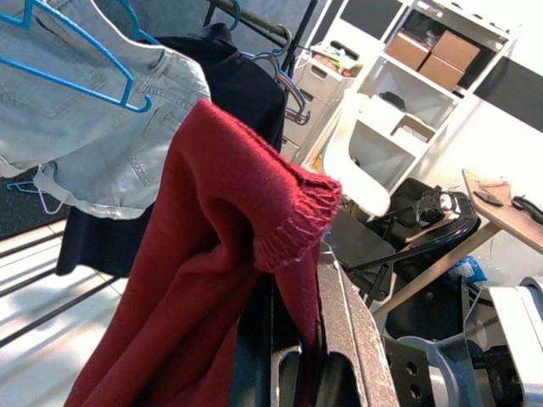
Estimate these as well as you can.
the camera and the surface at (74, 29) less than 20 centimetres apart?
no
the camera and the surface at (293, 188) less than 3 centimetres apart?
no
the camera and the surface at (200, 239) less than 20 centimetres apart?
yes
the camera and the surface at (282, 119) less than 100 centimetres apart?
yes
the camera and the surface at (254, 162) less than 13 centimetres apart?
yes
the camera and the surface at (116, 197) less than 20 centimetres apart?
no
